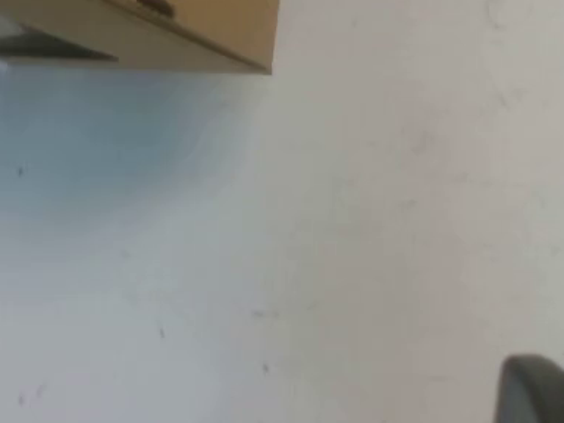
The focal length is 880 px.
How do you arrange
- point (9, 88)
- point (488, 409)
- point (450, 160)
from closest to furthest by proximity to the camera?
point (488, 409), point (450, 160), point (9, 88)

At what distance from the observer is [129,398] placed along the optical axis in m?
0.388

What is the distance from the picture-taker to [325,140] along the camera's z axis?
399mm

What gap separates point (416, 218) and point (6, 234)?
0.214 metres

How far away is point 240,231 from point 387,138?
7.6 centimetres

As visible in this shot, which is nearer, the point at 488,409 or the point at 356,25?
the point at 488,409

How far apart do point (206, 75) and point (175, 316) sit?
4.83 inches

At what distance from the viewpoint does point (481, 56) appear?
15.17 inches

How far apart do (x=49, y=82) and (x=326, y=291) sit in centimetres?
21.0

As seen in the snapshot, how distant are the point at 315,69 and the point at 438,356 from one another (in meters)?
0.148

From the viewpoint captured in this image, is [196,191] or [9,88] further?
[9,88]

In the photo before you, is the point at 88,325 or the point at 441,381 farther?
the point at 88,325

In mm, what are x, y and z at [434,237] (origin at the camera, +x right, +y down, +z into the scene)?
(61, 11, 362)

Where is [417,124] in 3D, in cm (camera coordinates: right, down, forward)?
(5.7, -3.7, 38.4)

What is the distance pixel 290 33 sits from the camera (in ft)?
1.408

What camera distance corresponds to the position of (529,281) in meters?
0.341

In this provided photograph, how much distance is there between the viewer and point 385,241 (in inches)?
14.53

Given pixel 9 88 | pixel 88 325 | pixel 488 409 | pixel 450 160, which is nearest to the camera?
pixel 488 409

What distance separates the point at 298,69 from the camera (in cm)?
41.9

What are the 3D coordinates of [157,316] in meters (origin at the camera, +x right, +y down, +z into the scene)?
(-0.056, 0.048, 0.398)

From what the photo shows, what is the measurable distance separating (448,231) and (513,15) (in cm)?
9.8

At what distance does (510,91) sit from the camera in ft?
1.227

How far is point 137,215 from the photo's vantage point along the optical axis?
0.423 m
